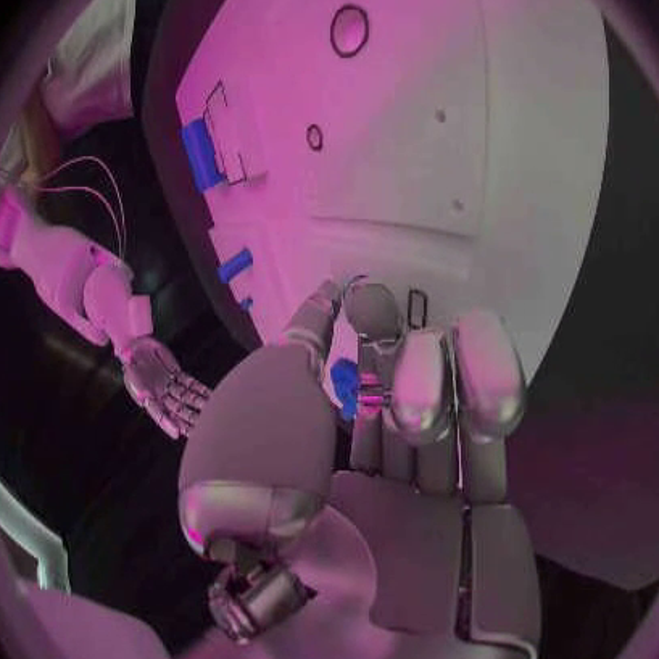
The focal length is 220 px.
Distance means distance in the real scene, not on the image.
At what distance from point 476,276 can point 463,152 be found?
0.046 metres

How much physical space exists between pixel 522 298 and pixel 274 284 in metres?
0.201

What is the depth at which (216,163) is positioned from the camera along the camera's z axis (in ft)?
0.561

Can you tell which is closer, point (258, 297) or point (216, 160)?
point (216, 160)

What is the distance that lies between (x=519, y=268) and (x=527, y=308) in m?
0.017

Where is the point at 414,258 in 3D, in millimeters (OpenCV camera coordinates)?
(44, -30, 106)

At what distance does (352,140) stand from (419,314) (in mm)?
83

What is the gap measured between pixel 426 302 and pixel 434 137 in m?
0.067

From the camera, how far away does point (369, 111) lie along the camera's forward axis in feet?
0.264

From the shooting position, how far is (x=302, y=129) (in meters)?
0.108

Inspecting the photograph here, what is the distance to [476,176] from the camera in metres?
0.067

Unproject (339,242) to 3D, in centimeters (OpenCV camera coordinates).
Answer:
(0.6, -4.5, 13.8)

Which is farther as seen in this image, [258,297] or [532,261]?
[258,297]

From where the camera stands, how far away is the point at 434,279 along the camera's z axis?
104mm

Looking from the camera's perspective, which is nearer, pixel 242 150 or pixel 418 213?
pixel 418 213

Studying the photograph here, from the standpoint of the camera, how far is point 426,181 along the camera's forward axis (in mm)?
82

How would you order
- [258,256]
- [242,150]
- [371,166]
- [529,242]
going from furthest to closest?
1. [258,256]
2. [242,150]
3. [371,166]
4. [529,242]

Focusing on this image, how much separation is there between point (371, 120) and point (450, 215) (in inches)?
1.95

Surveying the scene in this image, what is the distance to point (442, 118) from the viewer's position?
64 millimetres

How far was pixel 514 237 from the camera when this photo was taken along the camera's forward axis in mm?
68

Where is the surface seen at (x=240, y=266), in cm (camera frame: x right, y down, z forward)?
(-8.5, -4.9, 20.0)

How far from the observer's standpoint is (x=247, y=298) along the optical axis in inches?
10.26

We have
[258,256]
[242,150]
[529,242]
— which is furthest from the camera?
[258,256]
